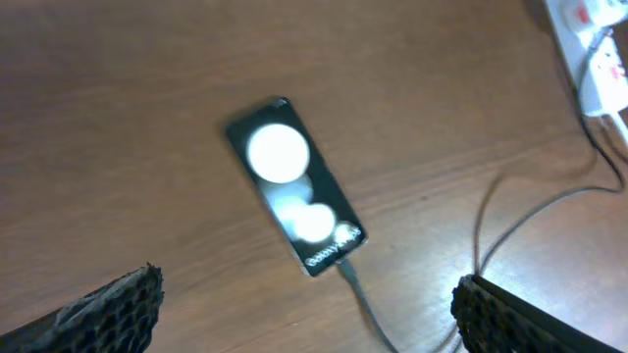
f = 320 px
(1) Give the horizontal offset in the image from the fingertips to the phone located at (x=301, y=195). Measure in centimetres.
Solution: Left 1.2 centimetres
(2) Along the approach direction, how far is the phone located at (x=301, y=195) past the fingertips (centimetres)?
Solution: Around 19.6 centimetres
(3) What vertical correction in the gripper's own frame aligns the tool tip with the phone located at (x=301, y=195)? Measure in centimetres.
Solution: Down 7.8 centimetres
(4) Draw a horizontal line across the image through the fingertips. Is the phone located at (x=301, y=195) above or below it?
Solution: Above
